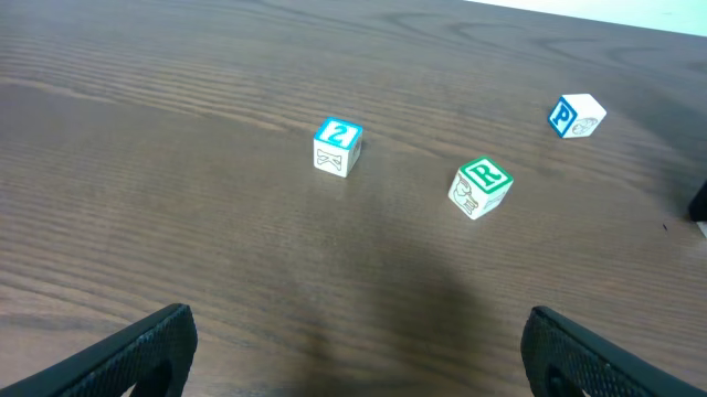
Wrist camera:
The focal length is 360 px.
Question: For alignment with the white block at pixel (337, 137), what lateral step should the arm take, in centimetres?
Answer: left 1.4

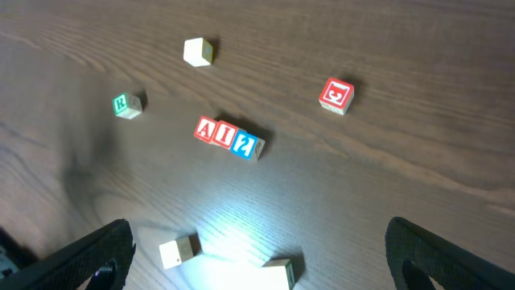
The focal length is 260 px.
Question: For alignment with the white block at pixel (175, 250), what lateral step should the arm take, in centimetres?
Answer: left 10.7

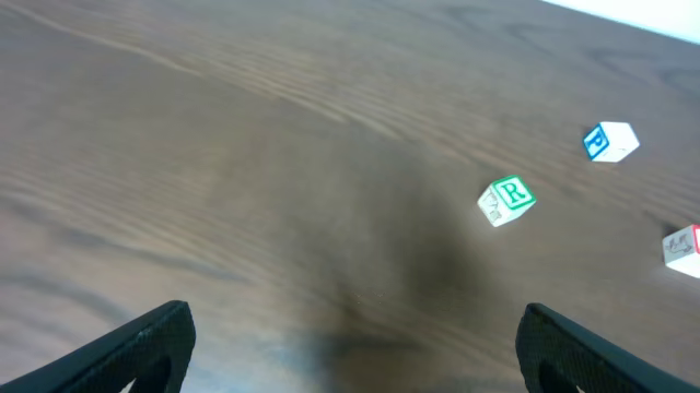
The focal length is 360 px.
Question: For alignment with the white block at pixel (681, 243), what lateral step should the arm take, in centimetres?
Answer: right 28.3

